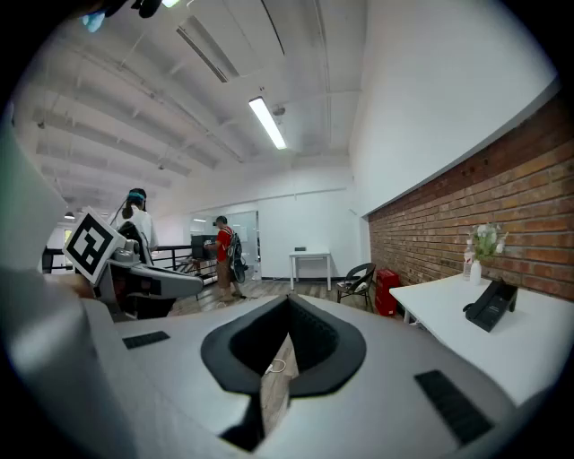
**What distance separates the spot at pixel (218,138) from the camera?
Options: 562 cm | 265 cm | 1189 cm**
265 cm

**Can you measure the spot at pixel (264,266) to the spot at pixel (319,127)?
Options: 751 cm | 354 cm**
354 cm

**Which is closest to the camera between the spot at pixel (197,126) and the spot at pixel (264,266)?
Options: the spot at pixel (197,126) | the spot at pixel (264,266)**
the spot at pixel (197,126)

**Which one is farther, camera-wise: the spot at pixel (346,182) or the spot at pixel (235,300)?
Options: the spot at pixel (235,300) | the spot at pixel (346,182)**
the spot at pixel (346,182)

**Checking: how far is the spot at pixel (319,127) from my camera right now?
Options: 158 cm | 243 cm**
243 cm

